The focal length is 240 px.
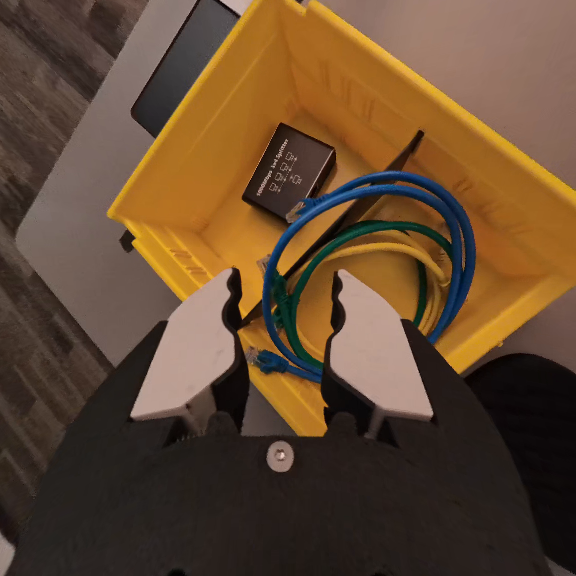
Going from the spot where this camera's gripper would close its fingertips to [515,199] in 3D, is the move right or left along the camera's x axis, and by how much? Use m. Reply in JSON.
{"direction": "right", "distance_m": 0.143}

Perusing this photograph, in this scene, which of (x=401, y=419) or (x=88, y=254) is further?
(x=88, y=254)

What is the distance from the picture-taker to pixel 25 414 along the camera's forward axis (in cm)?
145.2

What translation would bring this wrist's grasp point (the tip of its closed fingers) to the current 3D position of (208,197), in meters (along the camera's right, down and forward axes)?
(-0.086, -0.089, 0.118)

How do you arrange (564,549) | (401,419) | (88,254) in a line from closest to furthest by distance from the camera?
(401,419)
(564,549)
(88,254)

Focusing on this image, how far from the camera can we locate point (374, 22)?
24.0 centimetres

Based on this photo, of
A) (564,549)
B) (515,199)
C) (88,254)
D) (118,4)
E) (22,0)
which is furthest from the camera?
(22,0)

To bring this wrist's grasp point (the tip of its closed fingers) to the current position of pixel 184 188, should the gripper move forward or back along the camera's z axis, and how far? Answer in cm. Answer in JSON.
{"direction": "forward", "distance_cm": 8.9}

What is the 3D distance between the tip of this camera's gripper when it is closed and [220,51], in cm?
16.9

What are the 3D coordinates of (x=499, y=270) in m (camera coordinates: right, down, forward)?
(0.187, -0.015, 0.214)

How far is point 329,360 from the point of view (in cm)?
7.5

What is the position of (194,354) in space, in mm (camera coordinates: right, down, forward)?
(-30, 21, 77)

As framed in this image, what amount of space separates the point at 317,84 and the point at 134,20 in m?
1.631

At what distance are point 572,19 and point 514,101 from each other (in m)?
0.071

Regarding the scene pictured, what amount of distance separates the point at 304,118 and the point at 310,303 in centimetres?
19.9

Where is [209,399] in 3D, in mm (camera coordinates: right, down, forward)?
(-21, 30, 66)

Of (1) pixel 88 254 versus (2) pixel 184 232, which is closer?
(2) pixel 184 232

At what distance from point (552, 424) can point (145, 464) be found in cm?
30.5

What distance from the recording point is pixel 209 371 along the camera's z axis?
7.2cm

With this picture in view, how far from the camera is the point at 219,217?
0.287 meters

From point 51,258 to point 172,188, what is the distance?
11.07 inches

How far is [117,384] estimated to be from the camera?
0.225 feet

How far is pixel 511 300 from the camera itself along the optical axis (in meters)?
0.184

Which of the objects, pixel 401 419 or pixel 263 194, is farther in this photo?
pixel 263 194

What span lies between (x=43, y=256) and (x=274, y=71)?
40.9cm

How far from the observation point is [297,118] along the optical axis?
26.1 centimetres

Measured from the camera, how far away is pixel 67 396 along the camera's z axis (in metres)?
1.362
